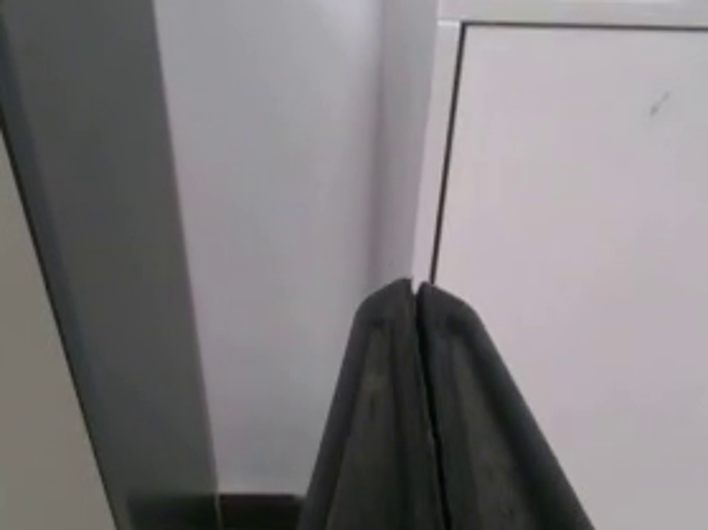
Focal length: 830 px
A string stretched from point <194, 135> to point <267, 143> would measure 53 millimetres.
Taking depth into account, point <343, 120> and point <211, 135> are 95 millimetres apart.
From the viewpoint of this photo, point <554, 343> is 372 millimetres away.
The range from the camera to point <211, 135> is 603 millimetres.
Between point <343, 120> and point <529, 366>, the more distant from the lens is point <343, 120>.
